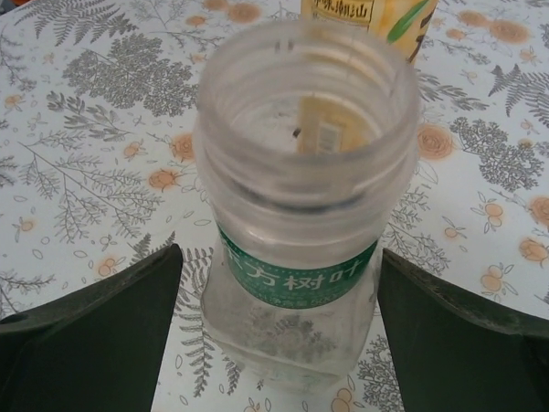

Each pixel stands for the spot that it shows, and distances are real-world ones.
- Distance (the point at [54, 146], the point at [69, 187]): 5 centimetres
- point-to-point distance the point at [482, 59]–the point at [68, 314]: 42 centimetres
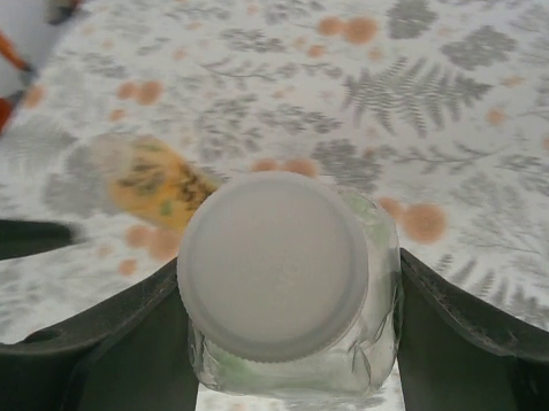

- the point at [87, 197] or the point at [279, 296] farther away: the point at [87, 197]
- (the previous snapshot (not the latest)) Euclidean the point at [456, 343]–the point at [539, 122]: 33 centimetres
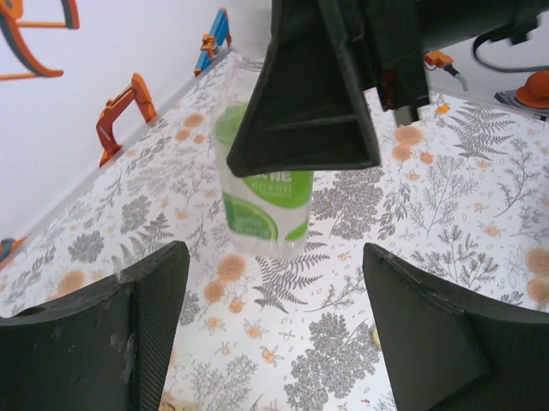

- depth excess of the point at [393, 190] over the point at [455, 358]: 44 centimetres
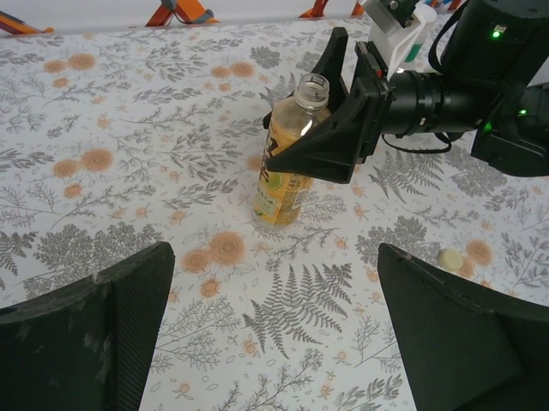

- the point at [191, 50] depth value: 60 centimetres
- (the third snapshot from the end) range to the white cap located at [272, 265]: 11 centimetres
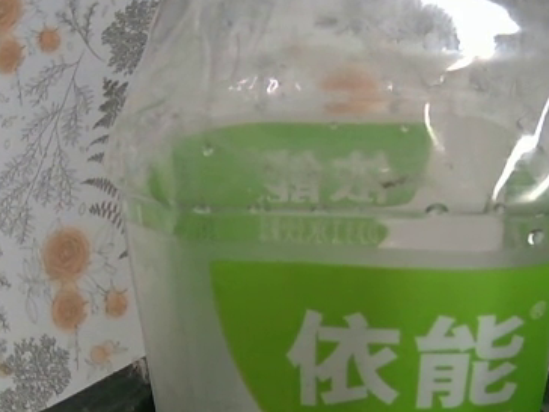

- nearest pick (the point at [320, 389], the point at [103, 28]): the point at [320, 389]
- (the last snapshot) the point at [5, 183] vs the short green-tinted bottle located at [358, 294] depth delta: 43 centimetres
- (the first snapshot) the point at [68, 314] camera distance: 8 centimetres
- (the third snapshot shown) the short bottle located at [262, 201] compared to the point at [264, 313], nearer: the short bottle located at [262, 201]
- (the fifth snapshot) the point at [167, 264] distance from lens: 7 centimetres
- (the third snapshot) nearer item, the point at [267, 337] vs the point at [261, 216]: the point at [261, 216]
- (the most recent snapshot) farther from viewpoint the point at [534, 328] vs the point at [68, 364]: the point at [68, 364]
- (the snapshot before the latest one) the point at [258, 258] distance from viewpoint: 43 centimetres
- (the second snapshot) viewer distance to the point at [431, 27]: 50 centimetres
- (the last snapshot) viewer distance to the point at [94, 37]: 49 centimetres
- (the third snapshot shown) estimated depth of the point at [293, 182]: 19 centimetres
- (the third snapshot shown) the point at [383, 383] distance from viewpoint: 38 centimetres
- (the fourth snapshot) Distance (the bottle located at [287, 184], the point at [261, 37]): 42 centimetres
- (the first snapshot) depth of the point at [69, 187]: 30 centimetres
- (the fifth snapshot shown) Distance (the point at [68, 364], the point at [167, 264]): 41 centimetres
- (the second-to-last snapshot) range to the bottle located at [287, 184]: 36 centimetres
